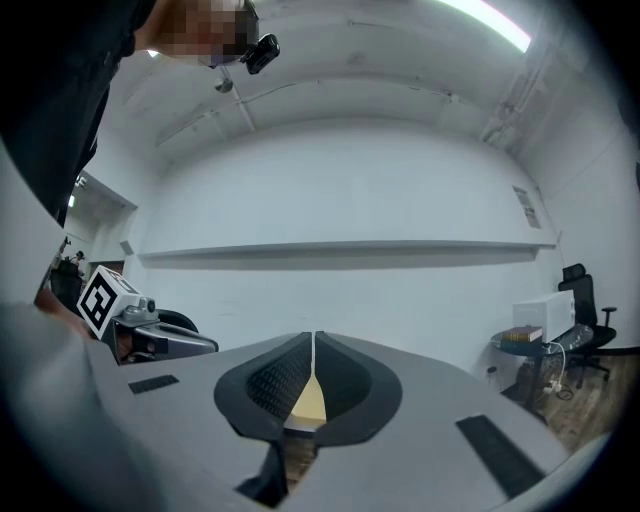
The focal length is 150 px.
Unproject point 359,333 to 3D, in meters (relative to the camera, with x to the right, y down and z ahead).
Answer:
(0.260, 0.514, 0.916)

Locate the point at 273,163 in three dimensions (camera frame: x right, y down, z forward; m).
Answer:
(-0.431, -0.853, 1.244)

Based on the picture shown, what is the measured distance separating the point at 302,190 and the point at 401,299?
107.3 centimetres

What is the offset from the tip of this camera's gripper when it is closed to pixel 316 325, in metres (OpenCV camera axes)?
(-0.017, 0.416, 0.853)

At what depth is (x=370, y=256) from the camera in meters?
1.059

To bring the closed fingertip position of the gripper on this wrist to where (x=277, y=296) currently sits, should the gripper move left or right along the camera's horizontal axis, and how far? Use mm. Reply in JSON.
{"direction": "left", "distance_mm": 297}

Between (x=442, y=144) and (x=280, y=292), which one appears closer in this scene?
(x=280, y=292)

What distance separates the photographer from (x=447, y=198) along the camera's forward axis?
3.195ft

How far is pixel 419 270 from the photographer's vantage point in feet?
3.236

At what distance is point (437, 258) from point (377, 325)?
688 millimetres

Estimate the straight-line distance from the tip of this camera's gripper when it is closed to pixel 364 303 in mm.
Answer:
954

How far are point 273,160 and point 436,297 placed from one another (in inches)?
70.27

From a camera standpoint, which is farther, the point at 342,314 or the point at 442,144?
the point at 442,144

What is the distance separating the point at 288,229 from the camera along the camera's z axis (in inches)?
39.85

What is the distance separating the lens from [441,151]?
1.148 m

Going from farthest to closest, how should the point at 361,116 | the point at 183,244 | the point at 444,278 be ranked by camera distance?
the point at 361,116 → the point at 183,244 → the point at 444,278

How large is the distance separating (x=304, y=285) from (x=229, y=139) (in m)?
2.090

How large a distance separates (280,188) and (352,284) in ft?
3.021

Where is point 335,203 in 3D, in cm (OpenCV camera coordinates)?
(11.0, -37.0, 104.1)

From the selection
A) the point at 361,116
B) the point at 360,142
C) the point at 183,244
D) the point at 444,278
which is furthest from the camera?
the point at 361,116

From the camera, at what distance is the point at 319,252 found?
1.106 meters

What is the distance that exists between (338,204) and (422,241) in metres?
0.640

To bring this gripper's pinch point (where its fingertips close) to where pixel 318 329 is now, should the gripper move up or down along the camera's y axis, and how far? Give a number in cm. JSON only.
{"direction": "down", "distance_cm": 44.1}

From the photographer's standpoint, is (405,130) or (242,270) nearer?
(242,270)

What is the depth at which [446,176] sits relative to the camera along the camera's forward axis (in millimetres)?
1043

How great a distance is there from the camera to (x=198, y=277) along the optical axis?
1140 millimetres

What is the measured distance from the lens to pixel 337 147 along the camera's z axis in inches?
48.67
